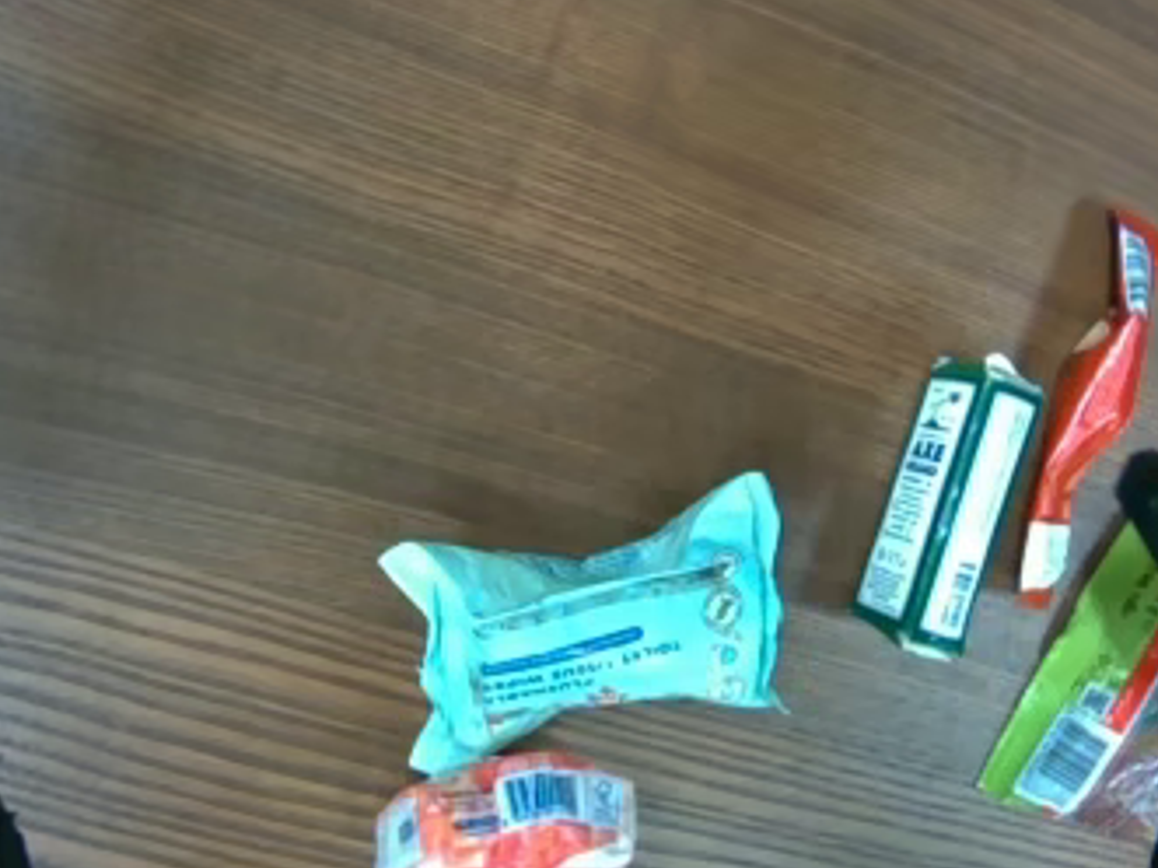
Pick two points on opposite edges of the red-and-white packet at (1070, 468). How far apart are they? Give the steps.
Real span ≈ 14.7 cm
Edges: (1027, 603), (1151, 224)
Apparent span = √((1151 - 1027)² + (603 - 224)²) = 399 px
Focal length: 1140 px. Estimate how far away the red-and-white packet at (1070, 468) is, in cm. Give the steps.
Distance = focal length · real span / apparent span = 1140 · 14.7 / 399 = 42.0 cm
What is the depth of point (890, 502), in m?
0.41
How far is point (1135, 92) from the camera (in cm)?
41.4
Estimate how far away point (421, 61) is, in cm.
34.3
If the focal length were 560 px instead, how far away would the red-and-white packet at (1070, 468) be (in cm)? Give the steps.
Distance = focal length · real span / apparent span = 560 · 14.7 / 399 = 20.6 cm
